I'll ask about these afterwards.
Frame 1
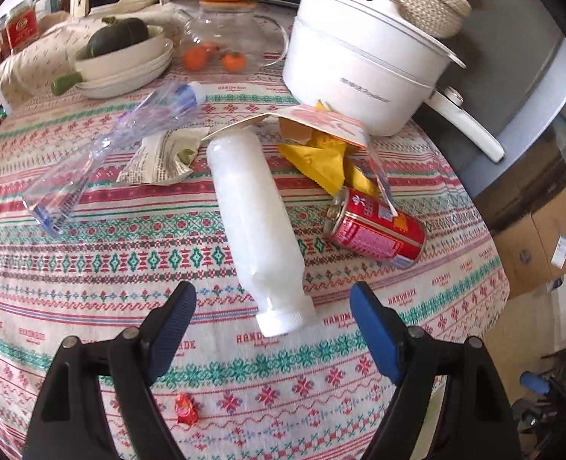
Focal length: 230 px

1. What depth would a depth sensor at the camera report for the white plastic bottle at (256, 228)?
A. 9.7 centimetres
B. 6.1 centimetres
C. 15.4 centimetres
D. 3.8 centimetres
C
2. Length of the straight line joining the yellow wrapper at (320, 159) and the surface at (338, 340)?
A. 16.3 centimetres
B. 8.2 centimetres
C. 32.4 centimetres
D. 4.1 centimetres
A
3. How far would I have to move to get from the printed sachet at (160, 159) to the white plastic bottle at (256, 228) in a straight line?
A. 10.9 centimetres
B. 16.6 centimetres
A
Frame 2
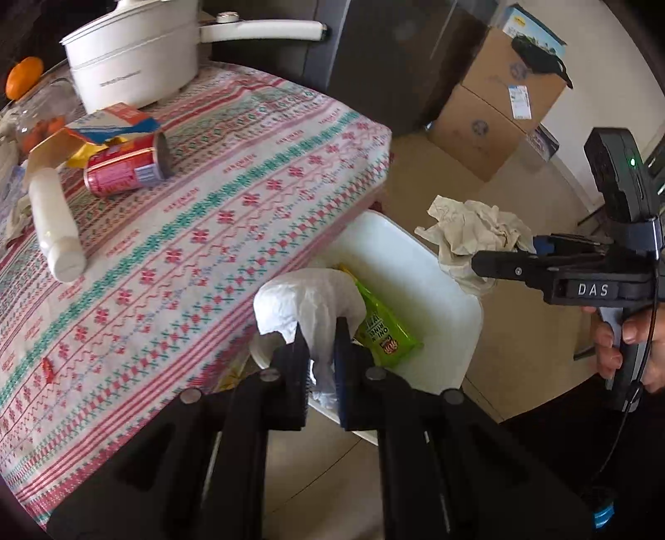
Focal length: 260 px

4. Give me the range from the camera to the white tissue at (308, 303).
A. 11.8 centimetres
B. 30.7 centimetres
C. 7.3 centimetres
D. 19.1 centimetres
A
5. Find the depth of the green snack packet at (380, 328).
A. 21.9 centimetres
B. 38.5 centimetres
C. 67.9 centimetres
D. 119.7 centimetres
B
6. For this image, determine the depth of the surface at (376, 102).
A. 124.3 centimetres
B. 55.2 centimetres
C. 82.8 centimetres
B
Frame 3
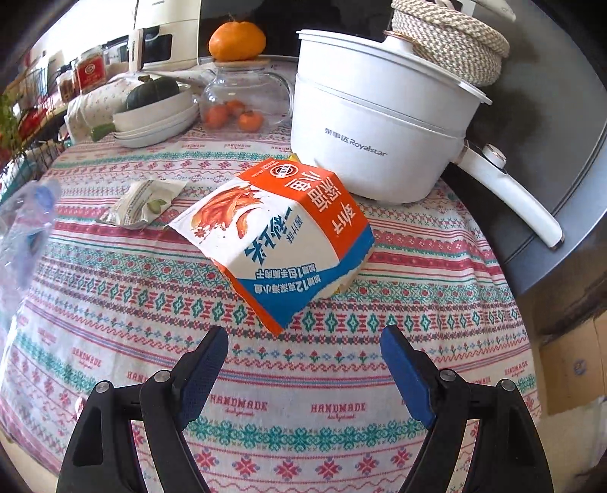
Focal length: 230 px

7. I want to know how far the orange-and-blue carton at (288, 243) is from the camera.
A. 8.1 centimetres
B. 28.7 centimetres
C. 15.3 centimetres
C
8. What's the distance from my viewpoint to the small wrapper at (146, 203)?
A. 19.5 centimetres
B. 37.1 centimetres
A
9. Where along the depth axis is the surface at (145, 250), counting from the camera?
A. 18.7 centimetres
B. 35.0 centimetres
A
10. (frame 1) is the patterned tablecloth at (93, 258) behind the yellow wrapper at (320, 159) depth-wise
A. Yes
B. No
B
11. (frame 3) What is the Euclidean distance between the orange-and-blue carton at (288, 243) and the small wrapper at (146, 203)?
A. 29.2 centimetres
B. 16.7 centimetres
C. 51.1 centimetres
B
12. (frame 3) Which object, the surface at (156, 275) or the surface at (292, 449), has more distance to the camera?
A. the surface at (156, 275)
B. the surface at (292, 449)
A
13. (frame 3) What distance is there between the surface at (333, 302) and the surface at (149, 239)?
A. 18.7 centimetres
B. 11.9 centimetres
A
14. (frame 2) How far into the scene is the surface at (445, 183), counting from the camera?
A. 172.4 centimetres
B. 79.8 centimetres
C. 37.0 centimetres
B
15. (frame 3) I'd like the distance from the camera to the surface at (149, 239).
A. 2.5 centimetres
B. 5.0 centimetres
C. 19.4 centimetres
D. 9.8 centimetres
C
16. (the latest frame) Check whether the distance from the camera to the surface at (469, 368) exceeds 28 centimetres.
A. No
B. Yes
A
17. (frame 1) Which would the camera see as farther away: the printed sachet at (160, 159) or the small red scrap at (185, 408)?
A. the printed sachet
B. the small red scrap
A
